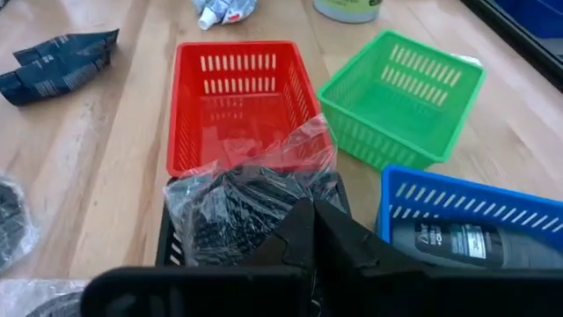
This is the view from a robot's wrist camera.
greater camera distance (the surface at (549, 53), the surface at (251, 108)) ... The surface at (549, 53).
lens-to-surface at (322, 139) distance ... 20.5 cm.
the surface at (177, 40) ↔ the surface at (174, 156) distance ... 25.7 cm.
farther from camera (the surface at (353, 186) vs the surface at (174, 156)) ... The surface at (353, 186).
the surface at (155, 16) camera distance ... 41.7 cm.
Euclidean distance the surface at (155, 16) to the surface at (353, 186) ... 38.1 cm.
